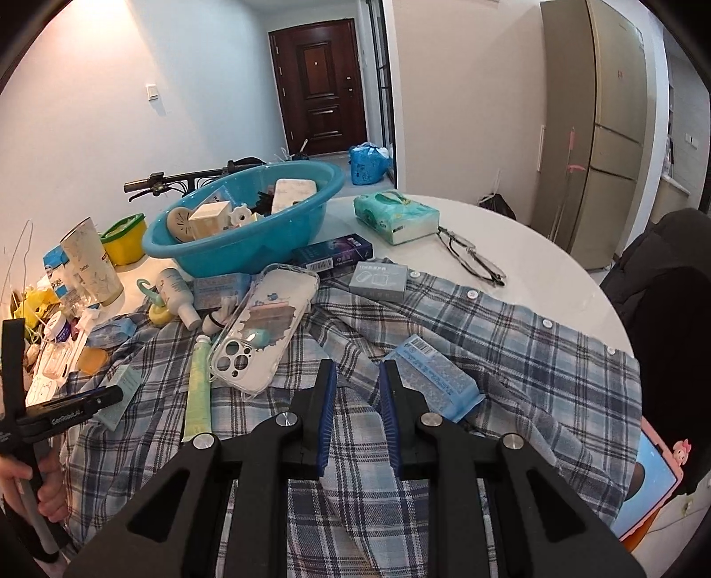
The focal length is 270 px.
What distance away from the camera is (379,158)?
240.0cm

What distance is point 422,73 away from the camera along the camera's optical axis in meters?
1.035

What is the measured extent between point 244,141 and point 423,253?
2374mm

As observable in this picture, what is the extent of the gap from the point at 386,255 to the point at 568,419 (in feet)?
0.989

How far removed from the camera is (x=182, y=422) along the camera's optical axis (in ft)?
0.667

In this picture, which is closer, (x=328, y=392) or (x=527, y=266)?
(x=328, y=392)

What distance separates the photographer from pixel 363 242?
35.5cm

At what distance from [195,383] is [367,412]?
165mm

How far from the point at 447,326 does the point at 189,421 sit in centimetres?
27.1

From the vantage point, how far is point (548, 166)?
4.062 feet

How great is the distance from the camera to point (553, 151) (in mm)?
1135

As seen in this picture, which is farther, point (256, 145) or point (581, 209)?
point (256, 145)

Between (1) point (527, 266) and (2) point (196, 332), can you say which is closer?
(2) point (196, 332)

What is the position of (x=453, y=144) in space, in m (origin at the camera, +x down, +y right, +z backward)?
(-0.871, 0.566, -1.313)

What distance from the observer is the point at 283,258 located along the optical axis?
0.356 m

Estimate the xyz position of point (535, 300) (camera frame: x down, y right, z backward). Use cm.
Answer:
(0.5, 22.4, -28.3)

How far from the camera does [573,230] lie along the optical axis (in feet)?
3.782

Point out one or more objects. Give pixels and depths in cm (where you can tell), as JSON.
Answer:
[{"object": "dark blue box", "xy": [333, 254], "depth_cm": 33.5}, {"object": "small grey box", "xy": [377, 279], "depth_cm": 30.6}, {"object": "blue packet", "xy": [434, 383], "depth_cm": 19.1}, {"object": "phone case", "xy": [263, 329], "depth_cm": 26.7}, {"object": "basin", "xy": [230, 250]}, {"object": "pink-cased tablet", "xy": [653, 479]}]
